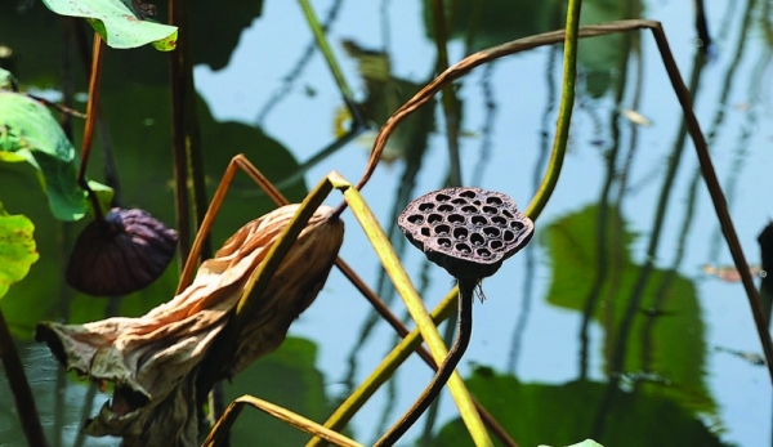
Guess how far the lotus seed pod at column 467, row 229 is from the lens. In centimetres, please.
121.6 cm

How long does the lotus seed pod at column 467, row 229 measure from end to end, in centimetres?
9.8 cm

